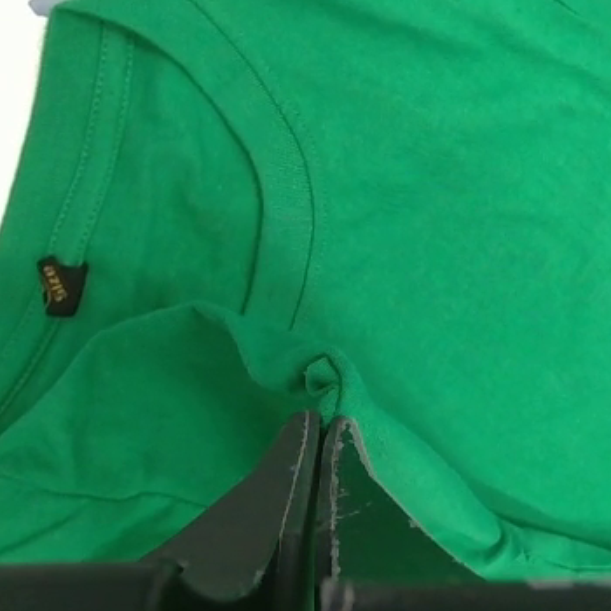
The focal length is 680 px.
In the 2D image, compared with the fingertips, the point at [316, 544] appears lower.
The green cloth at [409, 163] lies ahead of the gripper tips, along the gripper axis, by 13.1 cm.
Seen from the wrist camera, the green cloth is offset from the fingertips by 2.7 cm to the right.
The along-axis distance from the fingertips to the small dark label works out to 6.3 cm.
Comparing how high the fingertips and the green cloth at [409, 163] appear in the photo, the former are lower.
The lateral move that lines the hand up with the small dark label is 8.0 cm to the left.
